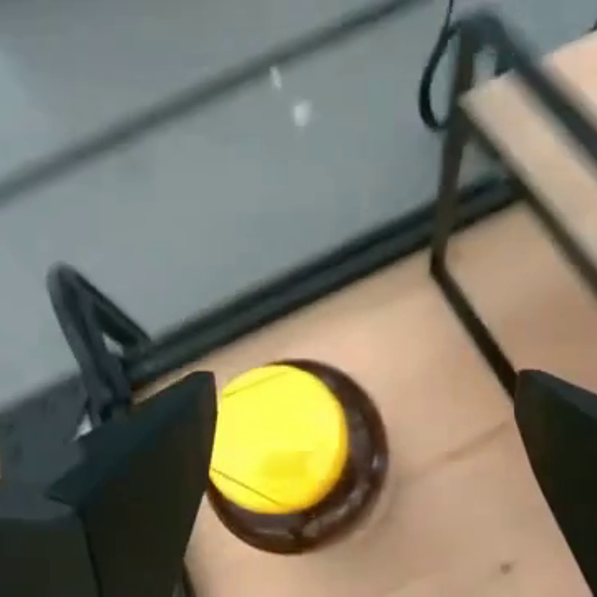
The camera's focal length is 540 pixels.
Prompt: Which side of the fingers is the yellow cap @ (281, 451) on, and how far over?
1) right by 22 mm
2) left by 22 mm
Response: 2

Prompt: Is the gripper going to be short of the yellow cap @ (281, 451) even after moving 100 mm in the direction it points?
1) No
2) Yes
Response: 1

Prompt: In the wrist camera, up or down from the end effector centerline, how far is the yellow cap @ (281, 451)?
1) down by 42 mm
2) up by 42 mm
Response: 1

